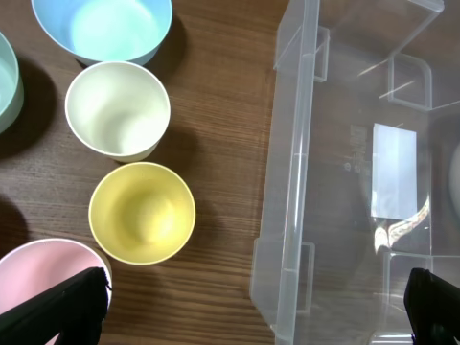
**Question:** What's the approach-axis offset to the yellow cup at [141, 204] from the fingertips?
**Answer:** 0.190 meters.

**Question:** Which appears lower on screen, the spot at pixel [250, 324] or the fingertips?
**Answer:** The spot at pixel [250, 324].

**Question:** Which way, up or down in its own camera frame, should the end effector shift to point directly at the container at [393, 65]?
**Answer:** Up.

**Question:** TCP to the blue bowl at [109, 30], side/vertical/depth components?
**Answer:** Left: 0.159 meters; up: 0.065 meters; forward: 0.290 meters.

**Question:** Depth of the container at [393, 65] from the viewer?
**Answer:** 0.434 meters.

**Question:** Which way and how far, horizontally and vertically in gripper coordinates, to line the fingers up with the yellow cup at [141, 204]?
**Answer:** Left: 0.116 meters; down: 0.090 meters.

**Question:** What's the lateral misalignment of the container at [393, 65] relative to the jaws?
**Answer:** Right: 0.188 meters.

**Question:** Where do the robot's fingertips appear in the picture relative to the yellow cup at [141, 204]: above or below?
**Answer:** Below.

